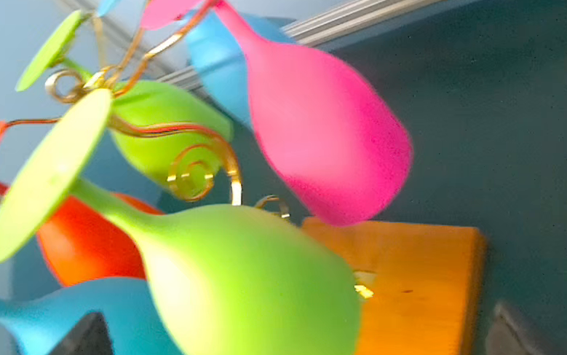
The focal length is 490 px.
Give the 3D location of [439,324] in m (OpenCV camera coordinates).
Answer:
(0.126, 0.103, 0.425)

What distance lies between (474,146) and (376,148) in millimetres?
235

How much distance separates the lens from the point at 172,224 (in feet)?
0.787

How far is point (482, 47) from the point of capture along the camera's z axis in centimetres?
53.9

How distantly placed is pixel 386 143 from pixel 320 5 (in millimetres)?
440

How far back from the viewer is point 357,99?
293mm

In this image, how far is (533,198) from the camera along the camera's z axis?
1.411 ft

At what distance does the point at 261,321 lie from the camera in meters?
0.233

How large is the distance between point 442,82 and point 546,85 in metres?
0.121

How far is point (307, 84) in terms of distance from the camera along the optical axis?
0.280 meters

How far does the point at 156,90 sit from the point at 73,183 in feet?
0.789

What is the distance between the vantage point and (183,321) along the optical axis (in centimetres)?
22.9

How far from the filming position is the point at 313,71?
284 mm

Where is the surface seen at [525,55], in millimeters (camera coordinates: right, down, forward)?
(254, -120, 493)

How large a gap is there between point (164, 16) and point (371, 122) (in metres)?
0.136

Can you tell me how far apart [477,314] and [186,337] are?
0.914 feet

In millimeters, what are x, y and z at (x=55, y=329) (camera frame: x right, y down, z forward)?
(-127, 75, 302)

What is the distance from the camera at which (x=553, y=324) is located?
0.383 meters
